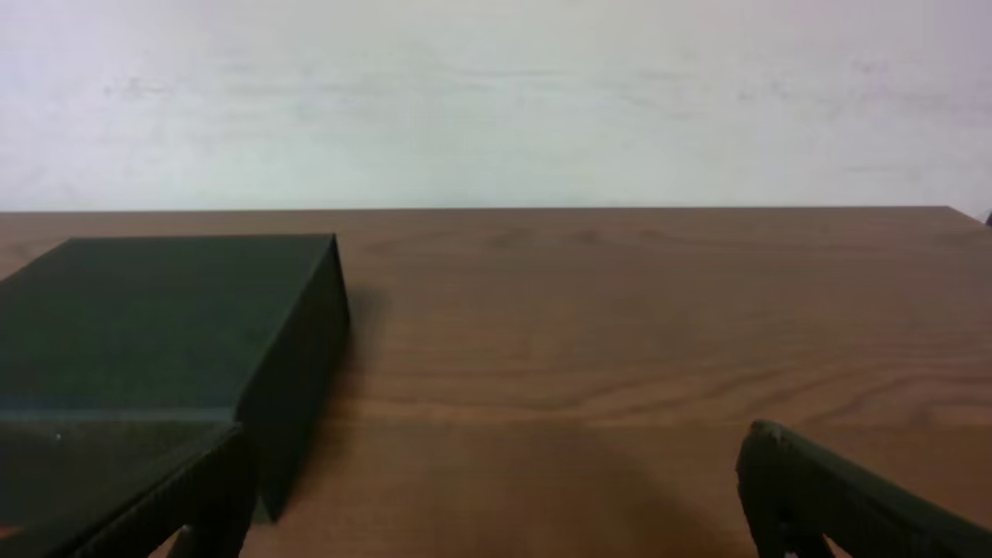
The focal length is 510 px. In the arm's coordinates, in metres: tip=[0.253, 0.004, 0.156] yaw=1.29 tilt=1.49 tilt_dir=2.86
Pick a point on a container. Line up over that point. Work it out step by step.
Container: at (155, 341)
Going straight down, the gripper lands: below the picture
Error right in the picture ~ -0.184 m
Error up in the picture ~ 0.151 m
Picture right, in the arm's axes = (cos(yaw), sin(yaw)) = (cos(1.29), sin(1.29)) = (0.277, 0.961)
Picture up, in the arm's axes = (-sin(yaw), cos(yaw)) = (-0.961, 0.277)
Move = error right * picture right + error up * picture up = -0.184 * (0.277, 0.961) + 0.151 * (-0.961, 0.277) = (-0.196, -0.135) m
New position = tip + move = (0.253, 0.004) + (-0.196, -0.135) = (0.057, -0.131) m
Length of the move = sqrt((-0.196)**2 + (-0.135)**2) = 0.238 m
Lined up to begin with (within 0.02 m)? 0.238 >= 0.02, so no
